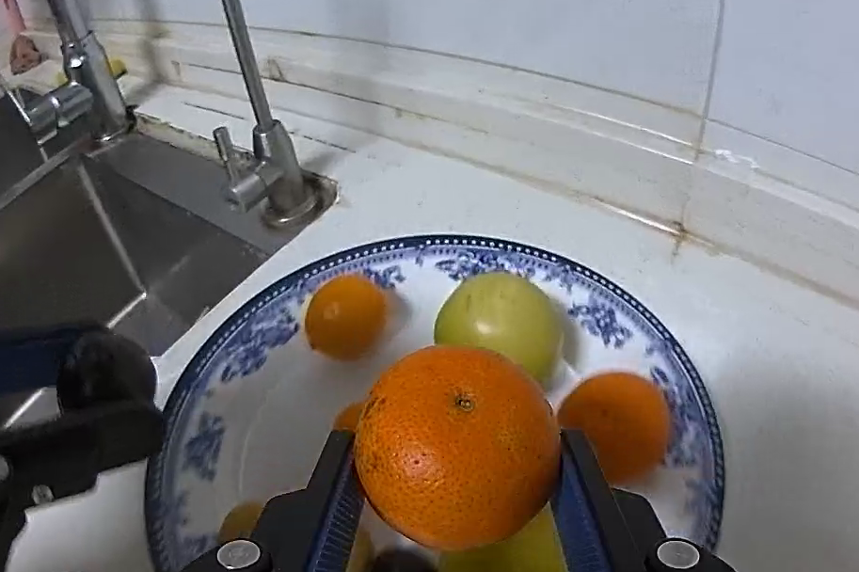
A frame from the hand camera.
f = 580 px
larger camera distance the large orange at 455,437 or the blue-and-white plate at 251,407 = blue-and-white plate
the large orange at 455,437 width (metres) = 0.040
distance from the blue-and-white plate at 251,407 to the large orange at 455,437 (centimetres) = 15.3
